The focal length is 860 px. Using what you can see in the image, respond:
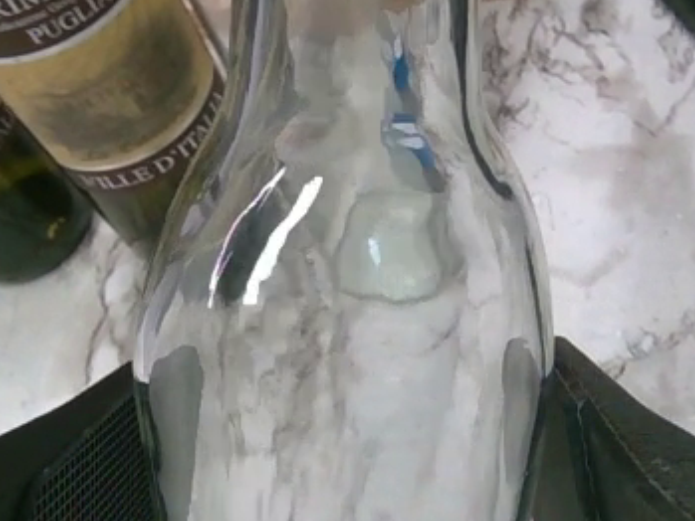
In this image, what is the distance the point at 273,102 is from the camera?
0.336 feet

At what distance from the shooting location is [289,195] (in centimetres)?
10.2

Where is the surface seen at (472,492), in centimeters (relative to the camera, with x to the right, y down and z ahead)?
(1.7, 3.1, 11.3)

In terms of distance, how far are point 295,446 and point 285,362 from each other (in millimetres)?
11

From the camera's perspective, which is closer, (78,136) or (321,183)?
(321,183)

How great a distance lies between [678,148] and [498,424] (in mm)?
291

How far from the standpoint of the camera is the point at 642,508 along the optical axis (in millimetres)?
76

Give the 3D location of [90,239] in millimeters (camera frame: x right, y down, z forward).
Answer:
(-123, -10, 422)

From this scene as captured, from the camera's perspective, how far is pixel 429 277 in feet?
0.33

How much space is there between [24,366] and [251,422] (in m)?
0.32

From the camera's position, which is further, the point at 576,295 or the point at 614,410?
the point at 576,295

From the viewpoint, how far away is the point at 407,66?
0.331 feet

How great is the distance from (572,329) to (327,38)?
25.9cm

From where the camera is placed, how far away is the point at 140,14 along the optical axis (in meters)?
0.28

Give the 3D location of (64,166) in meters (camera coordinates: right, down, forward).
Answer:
(-0.104, -0.035, 0.324)

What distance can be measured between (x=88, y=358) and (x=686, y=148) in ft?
0.91

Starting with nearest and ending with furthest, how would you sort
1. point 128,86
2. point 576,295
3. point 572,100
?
point 128,86 < point 576,295 < point 572,100

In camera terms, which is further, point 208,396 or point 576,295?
point 576,295

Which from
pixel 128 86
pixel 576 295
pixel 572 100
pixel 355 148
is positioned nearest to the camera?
pixel 355 148

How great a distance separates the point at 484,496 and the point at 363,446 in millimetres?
20

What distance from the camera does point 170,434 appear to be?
0.363 feet

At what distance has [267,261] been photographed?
0.10 meters

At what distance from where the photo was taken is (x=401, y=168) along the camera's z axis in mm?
100
